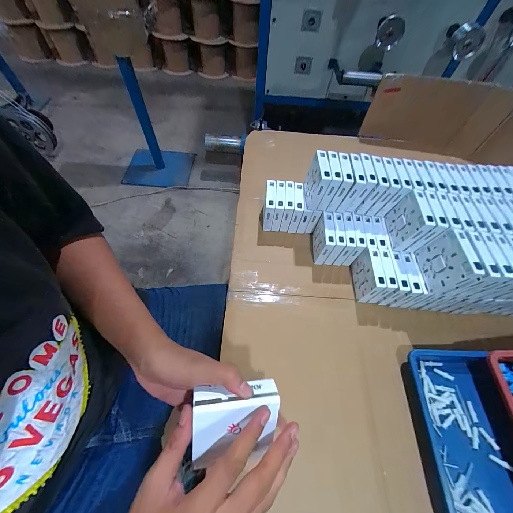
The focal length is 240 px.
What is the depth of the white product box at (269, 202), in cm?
56.9
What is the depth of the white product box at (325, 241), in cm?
53.2
